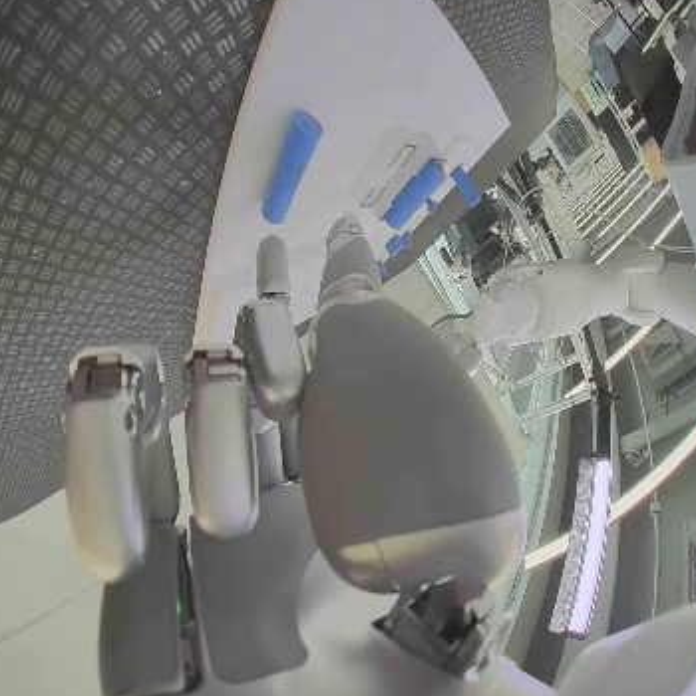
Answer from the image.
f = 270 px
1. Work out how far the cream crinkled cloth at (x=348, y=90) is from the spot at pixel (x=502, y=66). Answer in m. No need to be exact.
not in the image
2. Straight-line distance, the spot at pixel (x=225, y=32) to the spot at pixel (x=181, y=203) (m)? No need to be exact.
0.07 meters
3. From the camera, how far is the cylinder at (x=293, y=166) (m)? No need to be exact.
0.11 meters
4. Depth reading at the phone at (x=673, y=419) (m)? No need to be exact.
not found
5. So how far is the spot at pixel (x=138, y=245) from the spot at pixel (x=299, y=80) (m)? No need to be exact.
0.10 meters
